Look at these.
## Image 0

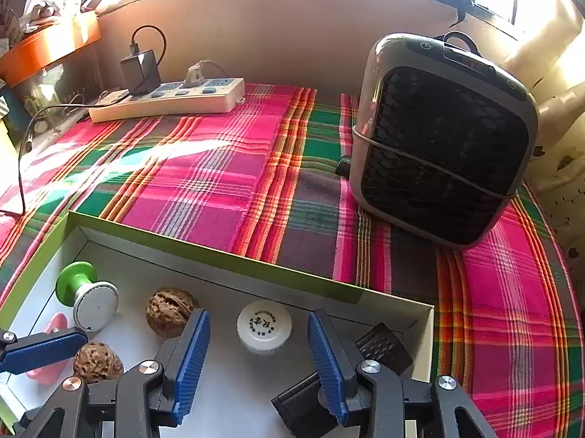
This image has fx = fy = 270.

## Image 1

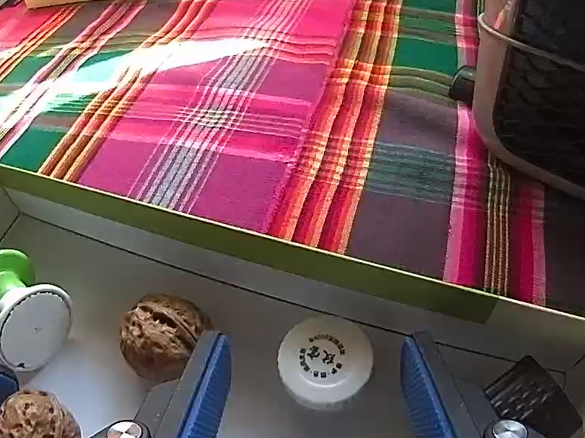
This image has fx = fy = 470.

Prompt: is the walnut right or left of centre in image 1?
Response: left

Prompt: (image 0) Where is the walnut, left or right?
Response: left

